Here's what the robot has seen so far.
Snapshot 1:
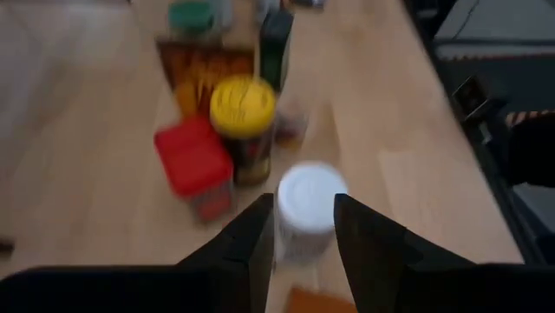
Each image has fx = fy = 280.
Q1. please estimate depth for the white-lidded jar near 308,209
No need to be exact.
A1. 18 centimetres

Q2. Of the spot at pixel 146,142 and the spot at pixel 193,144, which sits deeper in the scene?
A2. The spot at pixel 146,142

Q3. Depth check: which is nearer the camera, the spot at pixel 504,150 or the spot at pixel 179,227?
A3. The spot at pixel 179,227

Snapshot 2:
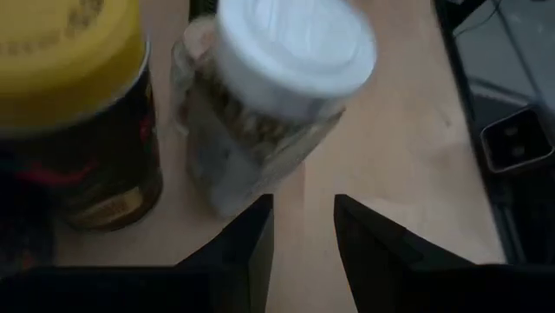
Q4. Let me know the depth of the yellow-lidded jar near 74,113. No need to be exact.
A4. 6 centimetres

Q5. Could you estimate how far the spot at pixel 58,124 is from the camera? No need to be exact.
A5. 6 centimetres

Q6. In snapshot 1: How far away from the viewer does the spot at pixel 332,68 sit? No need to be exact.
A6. 40 centimetres

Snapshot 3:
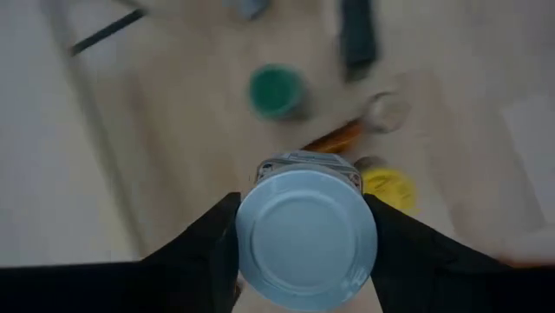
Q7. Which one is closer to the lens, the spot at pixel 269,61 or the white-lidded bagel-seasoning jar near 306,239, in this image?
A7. The white-lidded bagel-seasoning jar near 306,239

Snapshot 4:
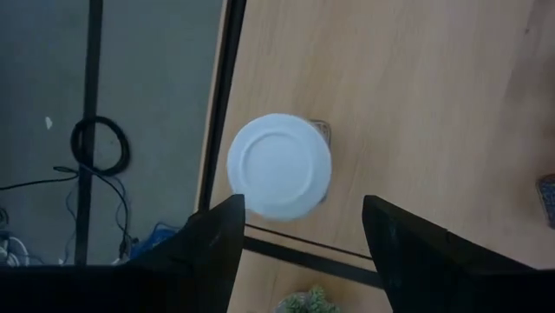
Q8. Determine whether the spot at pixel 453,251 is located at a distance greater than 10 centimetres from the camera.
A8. No

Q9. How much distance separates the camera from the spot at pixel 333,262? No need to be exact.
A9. 37 centimetres

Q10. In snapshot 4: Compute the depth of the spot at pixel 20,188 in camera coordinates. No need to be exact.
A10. 142 centimetres

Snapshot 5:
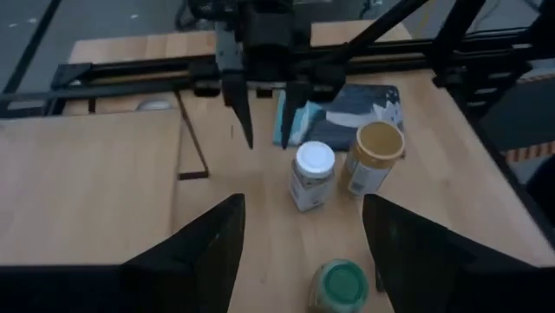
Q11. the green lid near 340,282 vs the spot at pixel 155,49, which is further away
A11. The spot at pixel 155,49

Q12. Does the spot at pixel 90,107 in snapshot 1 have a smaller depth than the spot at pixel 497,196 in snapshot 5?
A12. Yes

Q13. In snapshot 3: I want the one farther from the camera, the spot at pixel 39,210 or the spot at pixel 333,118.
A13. The spot at pixel 39,210

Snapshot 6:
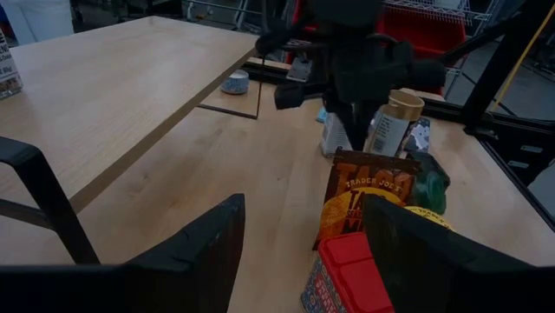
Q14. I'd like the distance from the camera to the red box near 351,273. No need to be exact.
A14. 20 centimetres

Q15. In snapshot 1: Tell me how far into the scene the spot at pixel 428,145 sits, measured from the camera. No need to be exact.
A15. 34 centimetres

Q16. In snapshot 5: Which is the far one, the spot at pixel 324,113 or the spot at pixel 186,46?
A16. The spot at pixel 186,46

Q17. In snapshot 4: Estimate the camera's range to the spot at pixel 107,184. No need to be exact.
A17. 131 centimetres

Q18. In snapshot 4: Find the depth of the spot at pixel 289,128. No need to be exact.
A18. 12 centimetres

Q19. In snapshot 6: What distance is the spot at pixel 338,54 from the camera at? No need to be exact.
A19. 27 centimetres

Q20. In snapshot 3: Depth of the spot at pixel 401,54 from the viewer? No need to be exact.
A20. 31 centimetres

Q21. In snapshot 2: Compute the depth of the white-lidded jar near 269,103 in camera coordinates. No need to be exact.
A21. 7 centimetres

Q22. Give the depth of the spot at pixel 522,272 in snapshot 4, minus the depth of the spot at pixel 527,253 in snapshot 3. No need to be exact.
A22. -25 centimetres

